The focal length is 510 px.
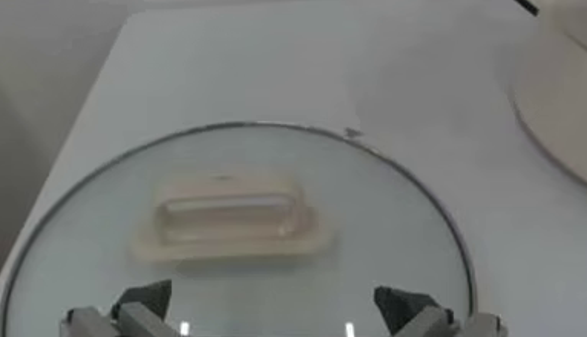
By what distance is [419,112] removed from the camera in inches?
17.53

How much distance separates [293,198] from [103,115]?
0.245m

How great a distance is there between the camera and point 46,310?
11.35 inches

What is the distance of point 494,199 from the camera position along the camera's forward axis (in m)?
0.366

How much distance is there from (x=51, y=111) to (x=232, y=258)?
1.661ft

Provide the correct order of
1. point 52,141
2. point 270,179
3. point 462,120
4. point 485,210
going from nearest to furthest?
point 270,179
point 485,210
point 462,120
point 52,141

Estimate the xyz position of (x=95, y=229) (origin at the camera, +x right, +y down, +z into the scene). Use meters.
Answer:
(-0.137, 0.042, 0.338)

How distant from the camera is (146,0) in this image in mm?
608

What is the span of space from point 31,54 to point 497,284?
0.610 m

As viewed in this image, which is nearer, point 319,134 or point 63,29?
point 319,134

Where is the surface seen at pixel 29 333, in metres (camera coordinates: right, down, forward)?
(-0.152, 0.095, 0.276)

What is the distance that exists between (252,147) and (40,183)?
1.744 ft

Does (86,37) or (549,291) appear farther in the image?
(86,37)

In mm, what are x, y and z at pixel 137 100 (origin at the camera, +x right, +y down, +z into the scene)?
(-148, -64, 467)

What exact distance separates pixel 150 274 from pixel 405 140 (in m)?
0.228

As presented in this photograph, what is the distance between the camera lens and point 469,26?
0.563 meters

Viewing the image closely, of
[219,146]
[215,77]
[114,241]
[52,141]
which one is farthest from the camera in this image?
[52,141]

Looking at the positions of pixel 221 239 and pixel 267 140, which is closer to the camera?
pixel 221 239

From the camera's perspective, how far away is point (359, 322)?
0.937 ft

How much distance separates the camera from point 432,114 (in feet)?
1.453

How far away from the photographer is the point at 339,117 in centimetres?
44.3

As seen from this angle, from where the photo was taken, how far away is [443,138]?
41.9cm

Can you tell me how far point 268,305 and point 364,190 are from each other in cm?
11.6
